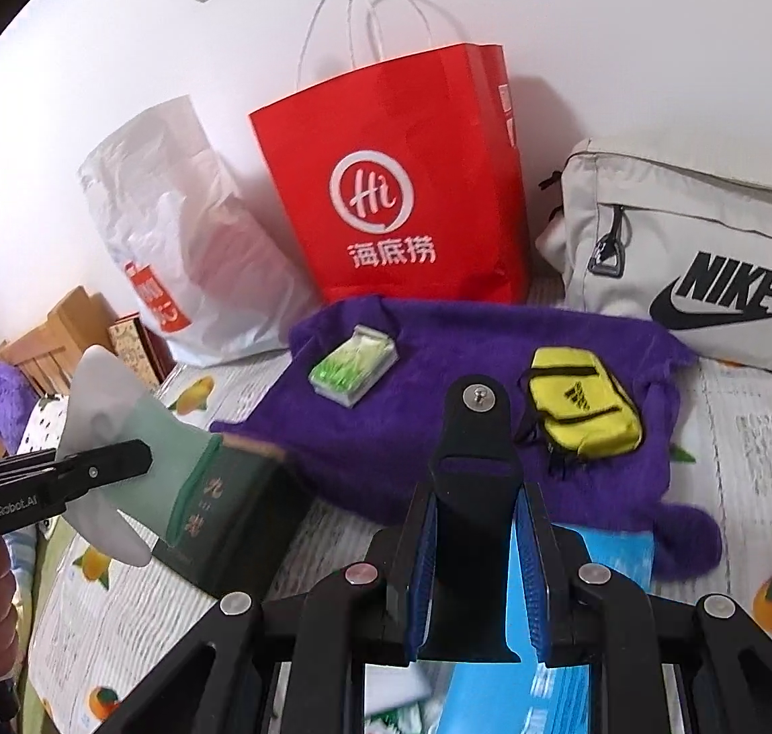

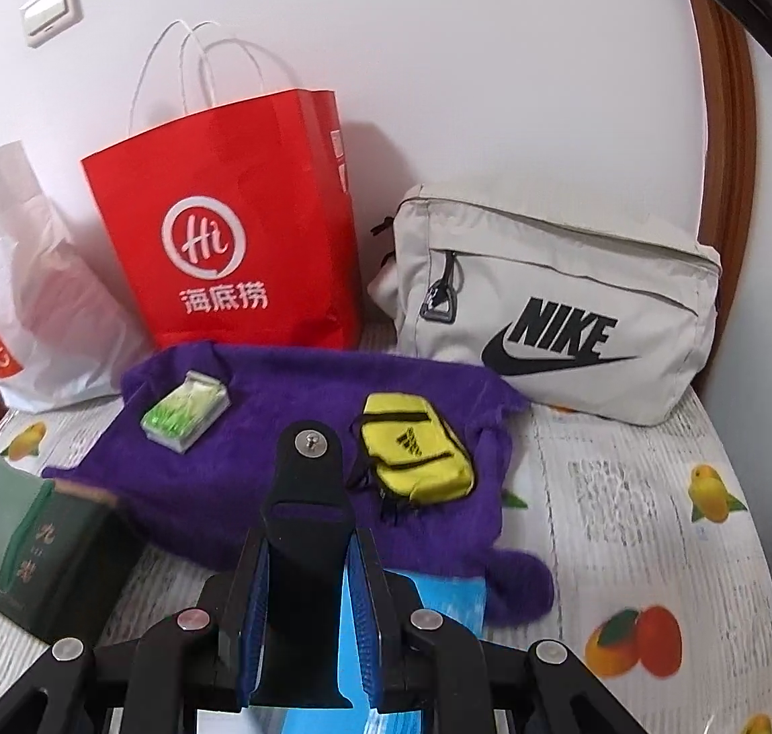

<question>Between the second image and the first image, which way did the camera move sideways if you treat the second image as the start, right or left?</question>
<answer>left</answer>
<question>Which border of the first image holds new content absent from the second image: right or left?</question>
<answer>left</answer>
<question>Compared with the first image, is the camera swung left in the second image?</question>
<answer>no</answer>
